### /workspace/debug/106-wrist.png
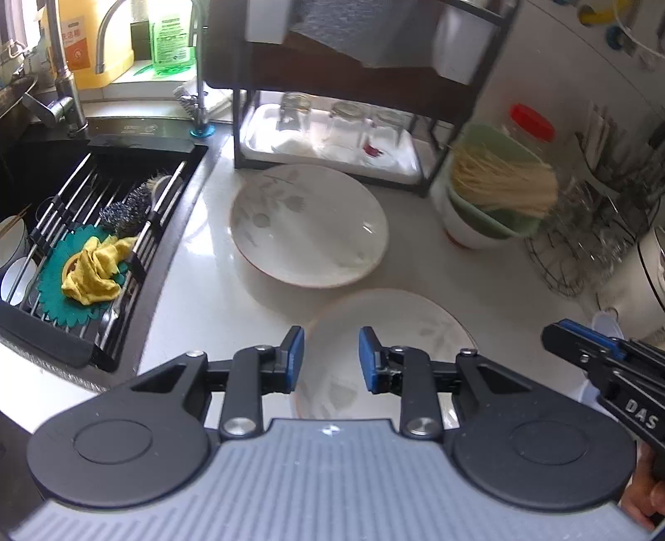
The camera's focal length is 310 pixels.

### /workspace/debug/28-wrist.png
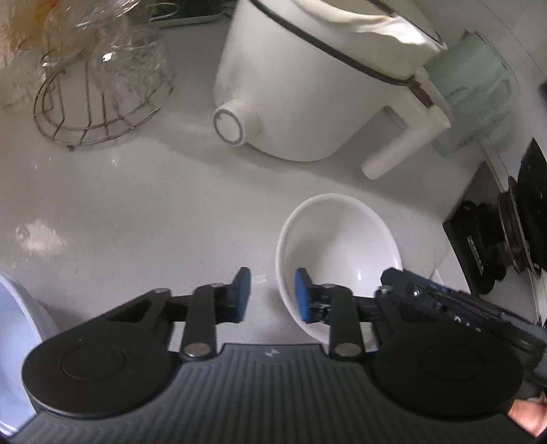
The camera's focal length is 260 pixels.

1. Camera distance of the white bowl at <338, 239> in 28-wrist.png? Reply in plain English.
Somewhere near 235 mm.
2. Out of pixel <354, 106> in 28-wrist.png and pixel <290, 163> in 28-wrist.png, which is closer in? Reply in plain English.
I'd say pixel <354, 106> in 28-wrist.png.
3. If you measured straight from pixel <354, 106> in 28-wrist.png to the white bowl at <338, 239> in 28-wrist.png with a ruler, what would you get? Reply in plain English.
My estimate is 121 mm.
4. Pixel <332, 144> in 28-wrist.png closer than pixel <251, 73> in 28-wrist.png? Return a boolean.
false
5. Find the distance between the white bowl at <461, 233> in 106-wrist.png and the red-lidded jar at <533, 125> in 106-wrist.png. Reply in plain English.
They're about 264 mm apart.
